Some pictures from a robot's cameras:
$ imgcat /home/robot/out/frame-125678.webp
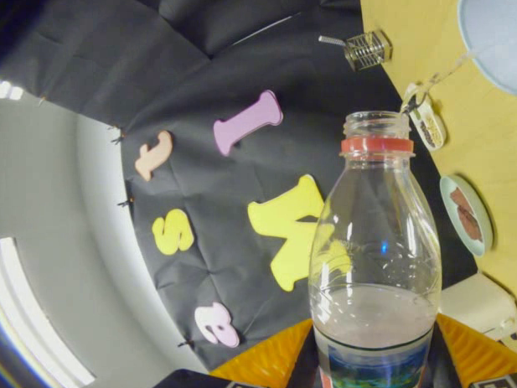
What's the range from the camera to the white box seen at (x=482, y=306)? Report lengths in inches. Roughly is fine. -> about 13 inches
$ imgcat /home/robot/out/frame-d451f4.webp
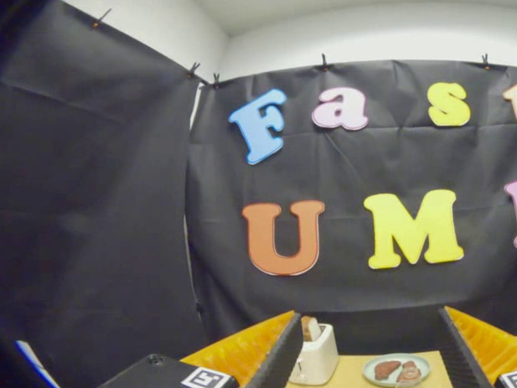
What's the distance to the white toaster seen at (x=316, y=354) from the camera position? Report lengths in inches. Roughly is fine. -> about 23 inches
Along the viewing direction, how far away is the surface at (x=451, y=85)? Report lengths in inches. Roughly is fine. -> about 36 inches
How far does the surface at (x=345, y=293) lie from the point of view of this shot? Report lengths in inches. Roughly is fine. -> about 33 inches
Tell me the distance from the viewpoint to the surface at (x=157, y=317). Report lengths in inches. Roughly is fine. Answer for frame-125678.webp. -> about 72 inches
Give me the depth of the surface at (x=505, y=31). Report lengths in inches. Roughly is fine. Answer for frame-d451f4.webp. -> about 40 inches
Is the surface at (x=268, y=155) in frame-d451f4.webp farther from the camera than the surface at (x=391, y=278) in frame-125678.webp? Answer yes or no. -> yes
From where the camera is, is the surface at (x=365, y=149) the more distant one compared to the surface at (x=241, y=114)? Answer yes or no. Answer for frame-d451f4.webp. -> no
